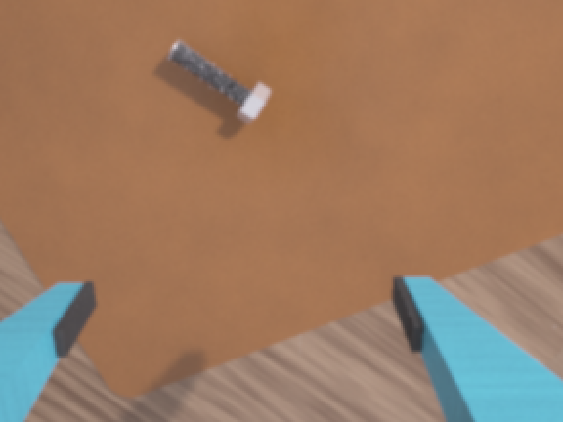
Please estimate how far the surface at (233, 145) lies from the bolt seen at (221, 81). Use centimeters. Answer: ~2.7 centimeters
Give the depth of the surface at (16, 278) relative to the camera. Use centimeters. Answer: ~22.7 centimeters
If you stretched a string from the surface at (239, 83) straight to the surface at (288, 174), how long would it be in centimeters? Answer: ~3.9 centimeters
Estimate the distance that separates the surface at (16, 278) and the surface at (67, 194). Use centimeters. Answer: ~4.5 centimeters
